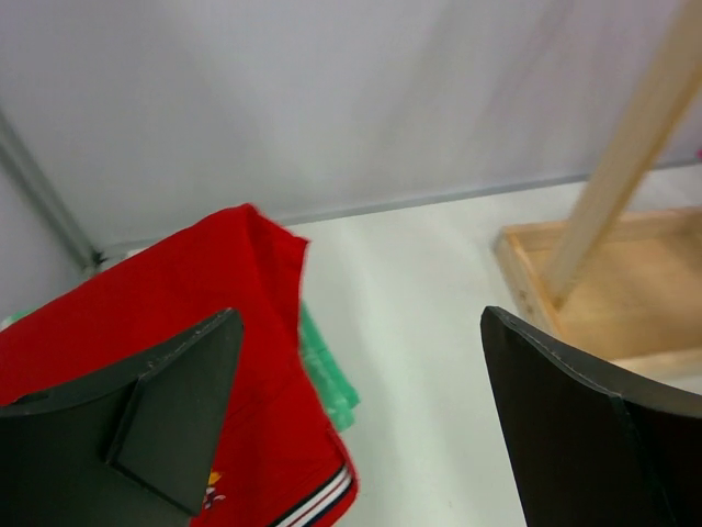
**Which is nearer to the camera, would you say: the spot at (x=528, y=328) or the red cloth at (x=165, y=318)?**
The spot at (x=528, y=328)

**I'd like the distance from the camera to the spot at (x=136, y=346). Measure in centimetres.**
About 31.8 cm

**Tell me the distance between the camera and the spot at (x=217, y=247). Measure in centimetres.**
About 33.6 cm

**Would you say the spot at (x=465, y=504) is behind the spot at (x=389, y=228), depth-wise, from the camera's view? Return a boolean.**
False

